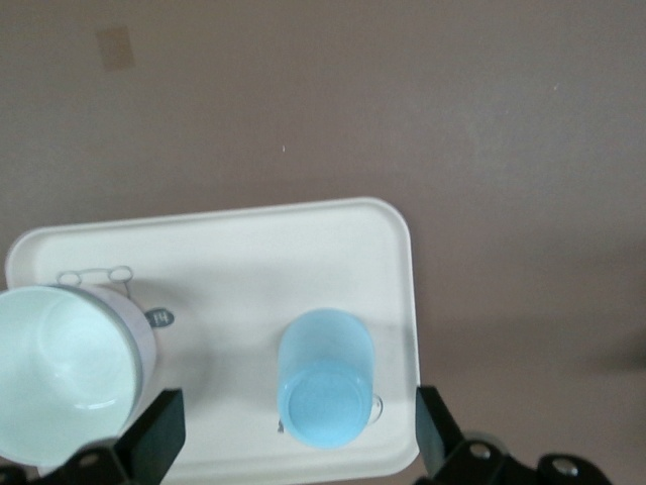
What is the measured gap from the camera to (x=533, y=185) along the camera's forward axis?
0.300 meters

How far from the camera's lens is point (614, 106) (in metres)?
0.294

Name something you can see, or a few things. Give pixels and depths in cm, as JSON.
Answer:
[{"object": "light blue cup", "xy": [327, 377], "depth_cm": 22.4}, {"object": "cream tray", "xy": [252, 252], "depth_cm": 30.2}, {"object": "white bowl", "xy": [66, 373], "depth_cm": 29.5}]

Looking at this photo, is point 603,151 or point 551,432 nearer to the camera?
point 603,151

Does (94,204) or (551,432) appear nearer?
(94,204)

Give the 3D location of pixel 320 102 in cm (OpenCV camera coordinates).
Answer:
(-0.4, -10.8, 29.2)

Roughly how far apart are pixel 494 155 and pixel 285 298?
19.4cm

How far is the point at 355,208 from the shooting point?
0.298 meters

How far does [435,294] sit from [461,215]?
65 mm

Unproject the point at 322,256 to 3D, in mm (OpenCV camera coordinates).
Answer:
(-3, 7, 302)

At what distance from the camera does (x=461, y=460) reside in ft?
0.331

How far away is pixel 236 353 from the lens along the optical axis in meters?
0.310

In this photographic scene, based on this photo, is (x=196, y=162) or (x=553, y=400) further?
(x=553, y=400)

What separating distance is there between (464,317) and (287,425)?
0.164 metres

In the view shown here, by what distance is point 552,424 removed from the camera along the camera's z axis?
0.318 metres

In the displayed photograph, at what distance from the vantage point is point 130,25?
0.285 m

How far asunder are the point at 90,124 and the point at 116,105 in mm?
25

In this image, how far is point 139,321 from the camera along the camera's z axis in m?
0.283
